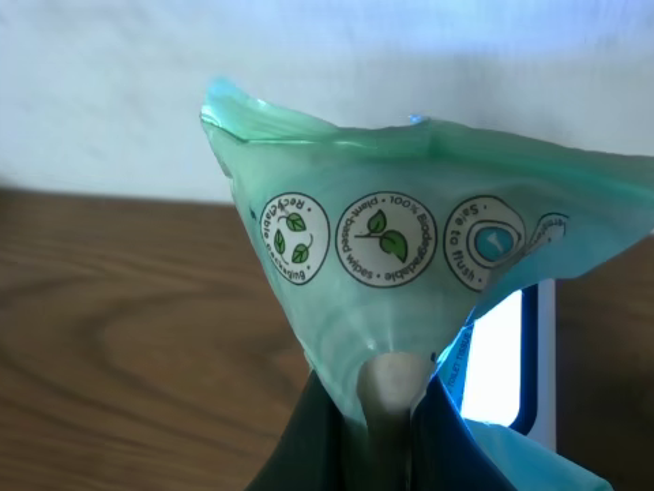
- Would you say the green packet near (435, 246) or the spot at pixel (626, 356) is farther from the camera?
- The spot at pixel (626, 356)
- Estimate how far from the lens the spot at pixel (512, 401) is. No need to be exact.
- Roughly 15cm
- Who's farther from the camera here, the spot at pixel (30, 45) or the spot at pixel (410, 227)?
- The spot at pixel (30, 45)
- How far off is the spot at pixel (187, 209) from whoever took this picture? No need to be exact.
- Roughly 34cm
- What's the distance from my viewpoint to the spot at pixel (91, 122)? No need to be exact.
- Roughly 30cm
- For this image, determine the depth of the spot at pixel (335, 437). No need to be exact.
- Roughly 7cm
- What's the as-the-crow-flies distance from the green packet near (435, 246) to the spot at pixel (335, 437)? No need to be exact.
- Roughly 4cm
